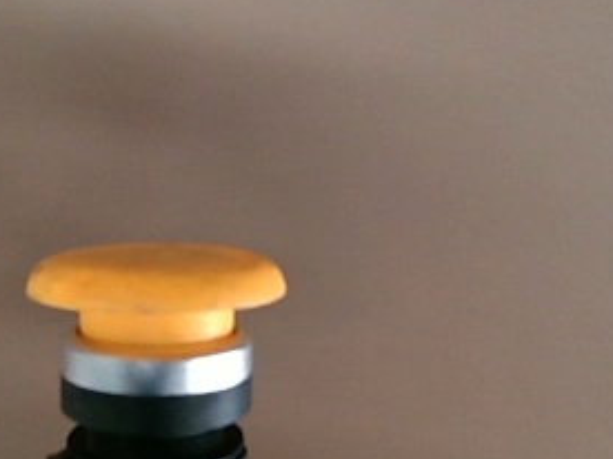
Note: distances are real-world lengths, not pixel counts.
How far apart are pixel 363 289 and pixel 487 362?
0.08 meters

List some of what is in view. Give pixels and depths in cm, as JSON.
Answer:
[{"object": "button", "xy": [156, 307], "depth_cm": 12.9}]

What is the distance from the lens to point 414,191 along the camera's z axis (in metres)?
0.41

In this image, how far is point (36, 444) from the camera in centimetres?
41.1

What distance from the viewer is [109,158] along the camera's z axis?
1.234 feet

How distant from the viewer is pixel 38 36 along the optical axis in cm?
35.5

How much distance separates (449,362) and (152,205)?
16.9cm

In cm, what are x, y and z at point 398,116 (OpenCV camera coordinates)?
(4.0, -5.1, 39.3)

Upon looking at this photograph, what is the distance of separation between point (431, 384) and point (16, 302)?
0.21 meters

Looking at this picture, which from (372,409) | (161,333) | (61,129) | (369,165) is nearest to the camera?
(161,333)

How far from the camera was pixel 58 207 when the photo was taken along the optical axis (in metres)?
0.38

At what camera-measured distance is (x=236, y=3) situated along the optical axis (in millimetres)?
366

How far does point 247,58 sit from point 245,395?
0.836 feet

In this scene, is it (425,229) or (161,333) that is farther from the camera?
(425,229)

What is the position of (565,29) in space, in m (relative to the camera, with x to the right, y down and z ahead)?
(0.113, -0.088, 0.395)

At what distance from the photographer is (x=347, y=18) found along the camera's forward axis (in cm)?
37.7

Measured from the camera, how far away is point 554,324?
1.442ft

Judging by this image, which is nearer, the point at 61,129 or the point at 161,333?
the point at 161,333
